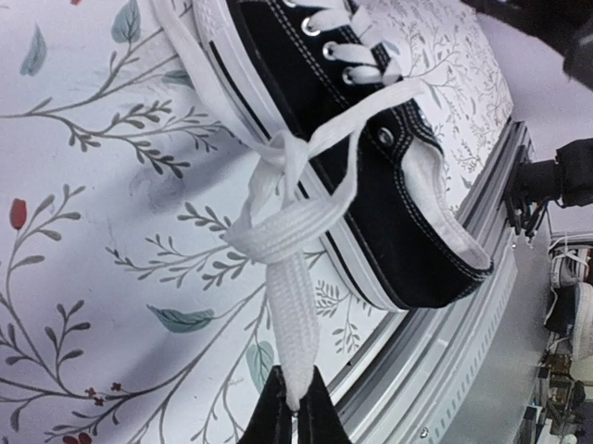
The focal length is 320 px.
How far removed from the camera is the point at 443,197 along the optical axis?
0.161m

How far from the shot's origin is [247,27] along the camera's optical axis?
0.118 m

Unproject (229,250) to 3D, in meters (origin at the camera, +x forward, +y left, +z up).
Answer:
(0.135, 0.028, -0.014)

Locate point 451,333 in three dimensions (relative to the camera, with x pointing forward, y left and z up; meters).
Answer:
(0.240, -0.138, -0.101)

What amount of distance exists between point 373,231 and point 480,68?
400 millimetres

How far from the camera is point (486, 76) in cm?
38.9

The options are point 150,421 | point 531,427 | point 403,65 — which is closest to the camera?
point 150,421

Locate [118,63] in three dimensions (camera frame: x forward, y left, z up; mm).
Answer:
(110, 75, 66)

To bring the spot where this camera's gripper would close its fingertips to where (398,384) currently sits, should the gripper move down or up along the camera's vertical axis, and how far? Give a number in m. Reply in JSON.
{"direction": "down", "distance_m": 0.066}

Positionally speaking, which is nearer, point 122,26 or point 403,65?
point 122,26

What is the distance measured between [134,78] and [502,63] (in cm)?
64.3

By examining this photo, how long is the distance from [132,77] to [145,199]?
0.054 meters

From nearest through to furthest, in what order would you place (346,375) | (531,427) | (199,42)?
(199,42) → (346,375) → (531,427)

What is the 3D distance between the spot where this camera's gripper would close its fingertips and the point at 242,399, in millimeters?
54

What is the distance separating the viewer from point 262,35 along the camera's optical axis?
12.1cm

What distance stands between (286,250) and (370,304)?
0.338 feet

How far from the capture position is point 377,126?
0.141 meters

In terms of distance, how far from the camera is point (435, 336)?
22.4cm

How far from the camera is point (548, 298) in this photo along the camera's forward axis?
21.58 inches

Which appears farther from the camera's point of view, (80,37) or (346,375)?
(346,375)

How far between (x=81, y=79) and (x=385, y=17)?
0.812 ft

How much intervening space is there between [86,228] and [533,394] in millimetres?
828

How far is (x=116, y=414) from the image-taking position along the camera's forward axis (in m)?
0.096

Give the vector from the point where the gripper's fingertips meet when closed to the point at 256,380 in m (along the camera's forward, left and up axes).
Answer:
(0.041, 0.018, -0.025)

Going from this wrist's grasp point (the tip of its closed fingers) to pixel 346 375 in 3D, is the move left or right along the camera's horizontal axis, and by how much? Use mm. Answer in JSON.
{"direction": "right", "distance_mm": 31}

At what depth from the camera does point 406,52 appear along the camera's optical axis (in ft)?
0.799

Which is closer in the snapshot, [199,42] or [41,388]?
[41,388]
